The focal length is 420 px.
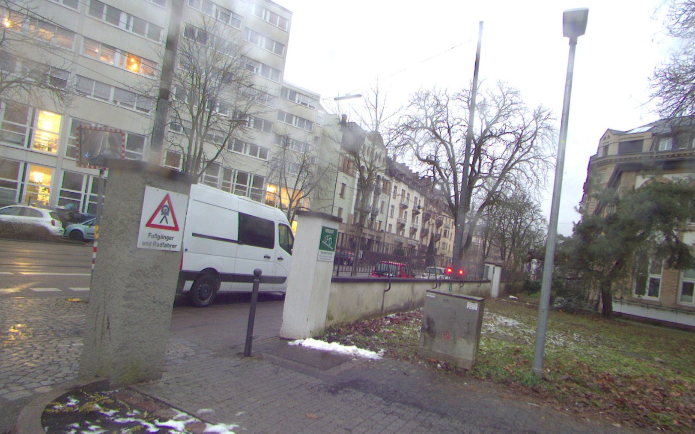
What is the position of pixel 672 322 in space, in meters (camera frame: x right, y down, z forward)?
(14.35, 4.50, 18.09)

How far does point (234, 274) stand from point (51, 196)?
28342 mm

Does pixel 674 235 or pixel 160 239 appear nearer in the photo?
pixel 160 239

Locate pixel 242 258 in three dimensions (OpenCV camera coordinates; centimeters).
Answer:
(-239, 92, 961)

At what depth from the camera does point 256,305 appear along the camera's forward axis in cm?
976

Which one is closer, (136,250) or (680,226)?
(136,250)

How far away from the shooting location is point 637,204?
15163 millimetres

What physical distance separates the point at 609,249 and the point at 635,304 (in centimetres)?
670

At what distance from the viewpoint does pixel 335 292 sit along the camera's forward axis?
6.98 m

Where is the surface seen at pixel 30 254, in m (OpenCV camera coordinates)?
(-10.07, 1.17, 13.63)

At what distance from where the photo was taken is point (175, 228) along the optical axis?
156 inches

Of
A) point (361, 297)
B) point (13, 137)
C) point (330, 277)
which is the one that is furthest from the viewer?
point (13, 137)

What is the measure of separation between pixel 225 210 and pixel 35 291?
12.8ft

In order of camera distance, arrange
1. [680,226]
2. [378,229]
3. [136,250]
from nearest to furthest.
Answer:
[136,250] → [680,226] → [378,229]

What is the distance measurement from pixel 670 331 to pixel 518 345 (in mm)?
11805

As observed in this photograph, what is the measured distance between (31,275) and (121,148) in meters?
4.90

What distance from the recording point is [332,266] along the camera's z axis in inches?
264

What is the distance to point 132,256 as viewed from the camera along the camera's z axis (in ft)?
11.8

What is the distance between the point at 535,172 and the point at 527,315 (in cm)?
1955

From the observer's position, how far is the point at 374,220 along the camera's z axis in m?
71.3

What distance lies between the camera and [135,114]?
33709 millimetres

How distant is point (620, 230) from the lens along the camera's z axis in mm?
15909

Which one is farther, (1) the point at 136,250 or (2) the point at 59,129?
(2) the point at 59,129
